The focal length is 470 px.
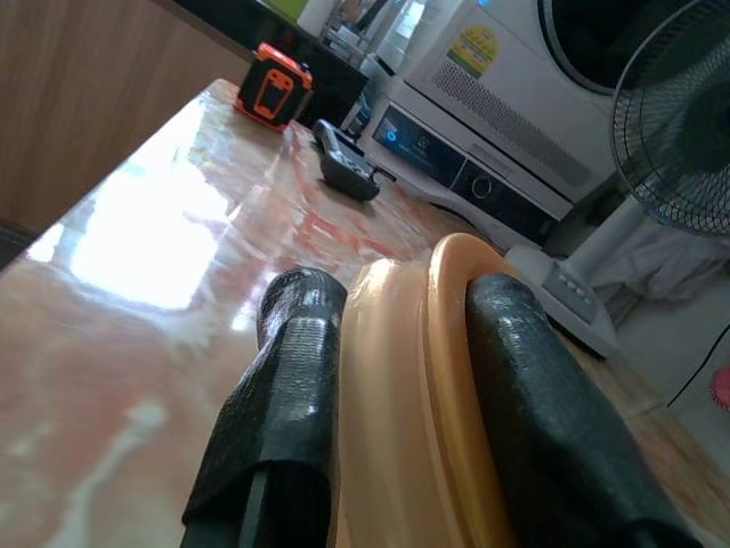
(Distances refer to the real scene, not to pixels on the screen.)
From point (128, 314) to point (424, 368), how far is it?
21.0cm

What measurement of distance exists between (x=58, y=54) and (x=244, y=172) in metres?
0.73

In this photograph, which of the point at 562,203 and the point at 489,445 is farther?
the point at 562,203

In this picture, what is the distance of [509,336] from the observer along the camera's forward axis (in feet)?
0.23

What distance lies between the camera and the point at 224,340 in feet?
0.86

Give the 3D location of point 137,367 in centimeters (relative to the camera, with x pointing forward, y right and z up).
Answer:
(21.3, -10.7, -4.3)

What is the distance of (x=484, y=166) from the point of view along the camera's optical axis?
3.356 feet

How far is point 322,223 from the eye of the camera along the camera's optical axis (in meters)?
0.48

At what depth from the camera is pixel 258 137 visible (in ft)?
1.89

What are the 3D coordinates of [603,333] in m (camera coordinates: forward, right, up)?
(0.738, 0.380, -0.094)

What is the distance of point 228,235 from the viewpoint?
0.35 metres

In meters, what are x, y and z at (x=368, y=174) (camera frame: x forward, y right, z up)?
(0.629, 0.001, 0.138)

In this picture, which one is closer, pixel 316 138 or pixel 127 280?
pixel 127 280

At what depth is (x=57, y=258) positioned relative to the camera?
23.7 centimetres

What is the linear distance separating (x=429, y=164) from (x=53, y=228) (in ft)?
2.75

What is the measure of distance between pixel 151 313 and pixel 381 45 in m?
0.97

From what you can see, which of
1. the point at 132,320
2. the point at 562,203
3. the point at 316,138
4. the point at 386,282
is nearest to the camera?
the point at 386,282

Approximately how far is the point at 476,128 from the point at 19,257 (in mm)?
886

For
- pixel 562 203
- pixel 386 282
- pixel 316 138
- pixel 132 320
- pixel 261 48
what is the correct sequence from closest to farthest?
pixel 386 282
pixel 132 320
pixel 261 48
pixel 316 138
pixel 562 203

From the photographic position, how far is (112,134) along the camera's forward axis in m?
0.98

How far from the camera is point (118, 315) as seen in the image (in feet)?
0.76

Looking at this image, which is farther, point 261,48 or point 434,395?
point 261,48

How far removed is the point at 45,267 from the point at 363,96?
89.7 centimetres
